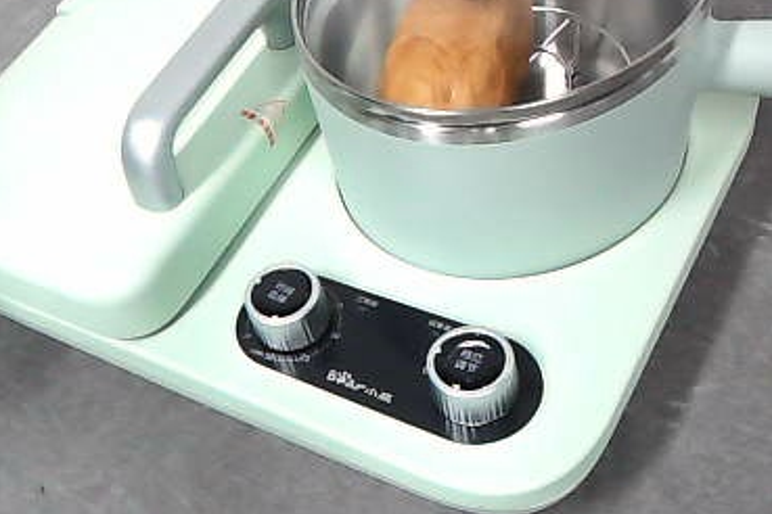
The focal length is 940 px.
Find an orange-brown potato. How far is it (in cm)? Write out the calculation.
Position in the image: (459, 55)
Edges: (392, 42), (532, 42)
Apparent size = 532 − 392 = 140 px
Actual size ≈ 5.8 cm
Distance from the camera = focal length × actual size ÷ apparent size = 940 × 5.8 ÷ 140 = 38.9 cm
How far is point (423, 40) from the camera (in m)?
0.36
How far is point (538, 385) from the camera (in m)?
0.36
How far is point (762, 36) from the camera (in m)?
0.35
